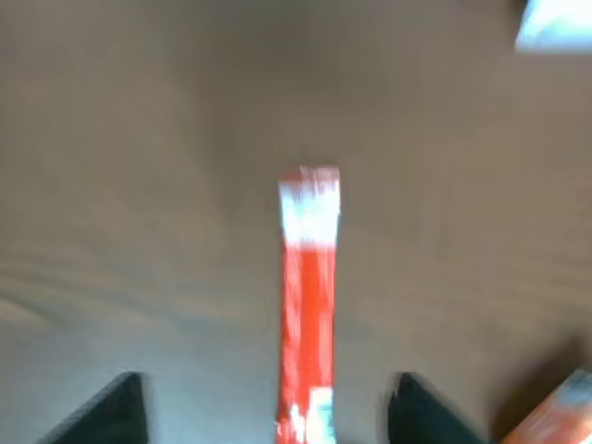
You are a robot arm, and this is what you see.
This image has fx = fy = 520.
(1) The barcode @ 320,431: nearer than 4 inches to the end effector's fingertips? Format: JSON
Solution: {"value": false}
